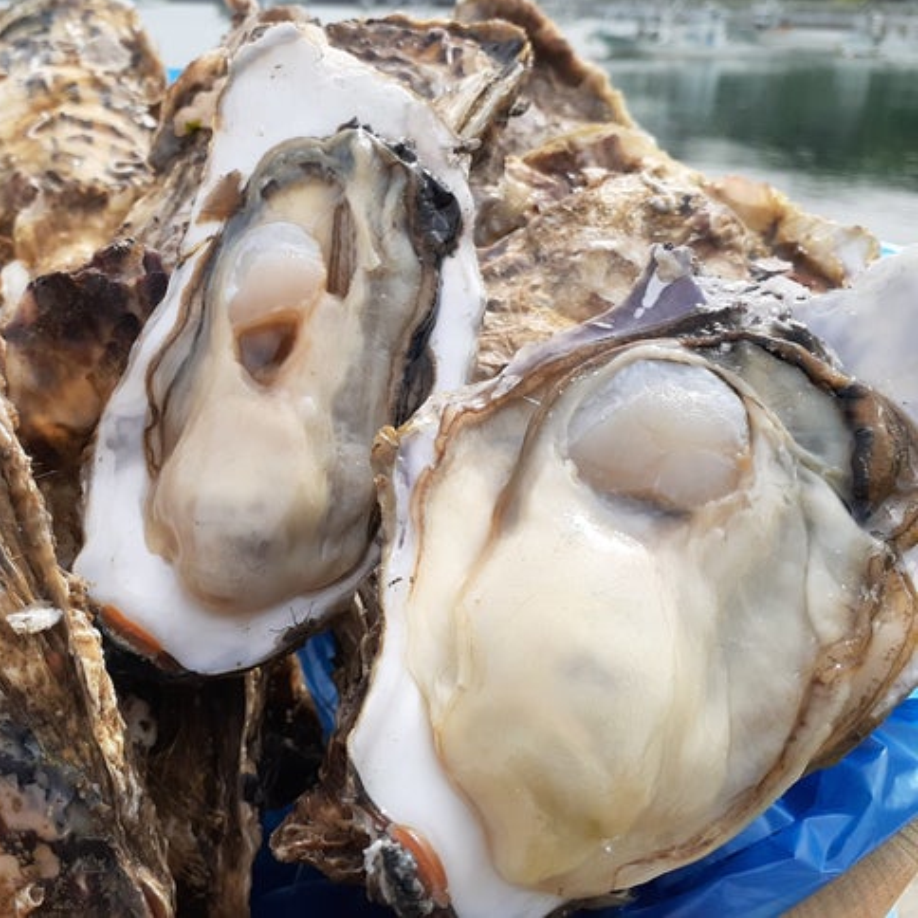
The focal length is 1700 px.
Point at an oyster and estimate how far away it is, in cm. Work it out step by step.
Pixel: (279, 359)
Edge pixels: (183, 666), (370, 69)
Span in pixels = √((370 − 183)² + (666 − 69)²) = 626 px
Physical span ≈ 13.9 cm
Depth = focal length × physical span / span in pixels = 1700 × 13.9 / 626 = 37.7 cm
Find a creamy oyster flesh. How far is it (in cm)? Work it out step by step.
Pixel: (617, 619)
Edge pixels: (446, 863), (793, 368)
Span in pixels = √((793 − 446)² + (863 − 368)²) = 605 px
Physical span ≈ 12.4 cm
Depth = focal length × physical span / span in pixels = 1700 × 12.4 / 605 = 34.8 cm
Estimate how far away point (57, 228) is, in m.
0.42
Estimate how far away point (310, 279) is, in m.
0.38
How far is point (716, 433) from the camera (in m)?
0.35
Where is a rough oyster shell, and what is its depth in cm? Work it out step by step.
Pixel: (611, 200)
Edge pixels: (478, 154), (835, 287)
Span in pixels = √((835 − 478)² + (287 − 154)²) = 381 px
Physical span ≈ 9.1 cm
Depth = focal length × physical span / span in pixels = 1700 × 9.1 / 381 = 40.6 cm
